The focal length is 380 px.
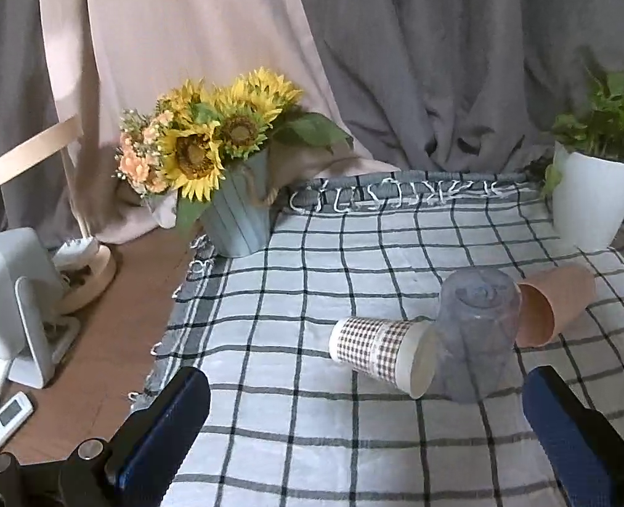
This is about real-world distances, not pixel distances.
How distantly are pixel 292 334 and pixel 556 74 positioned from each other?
58.8 cm

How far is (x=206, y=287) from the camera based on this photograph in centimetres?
54.2

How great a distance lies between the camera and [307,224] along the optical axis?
2.120 feet

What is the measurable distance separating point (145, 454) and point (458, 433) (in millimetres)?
298

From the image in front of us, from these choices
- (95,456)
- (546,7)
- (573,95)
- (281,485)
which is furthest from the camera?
(573,95)

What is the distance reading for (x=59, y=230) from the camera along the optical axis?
75.2 cm

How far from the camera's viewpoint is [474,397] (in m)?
0.31

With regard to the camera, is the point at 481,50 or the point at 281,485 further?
the point at 481,50

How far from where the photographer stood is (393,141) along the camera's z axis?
0.65 meters

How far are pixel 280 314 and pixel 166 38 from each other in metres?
0.47

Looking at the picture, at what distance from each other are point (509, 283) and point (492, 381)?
0.315 feet

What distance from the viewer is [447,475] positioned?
0.26 meters

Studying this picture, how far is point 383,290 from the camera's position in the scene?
0.48 m

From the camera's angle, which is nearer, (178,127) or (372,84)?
(178,127)

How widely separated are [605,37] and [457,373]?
54.5cm

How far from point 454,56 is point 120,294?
0.67 m

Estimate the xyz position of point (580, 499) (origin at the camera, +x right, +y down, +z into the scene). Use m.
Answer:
(0.059, 0.057, 0.056)

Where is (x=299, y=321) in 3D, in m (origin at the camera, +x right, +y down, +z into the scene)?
(-0.016, 0.081, 0.450)

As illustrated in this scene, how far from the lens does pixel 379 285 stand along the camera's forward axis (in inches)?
19.09

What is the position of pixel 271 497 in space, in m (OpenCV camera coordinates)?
(-0.041, 0.205, 0.273)

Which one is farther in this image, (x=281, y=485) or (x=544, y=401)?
(x=281, y=485)

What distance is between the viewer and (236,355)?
1.365 ft

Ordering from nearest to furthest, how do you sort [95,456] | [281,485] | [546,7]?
[95,456] < [281,485] < [546,7]
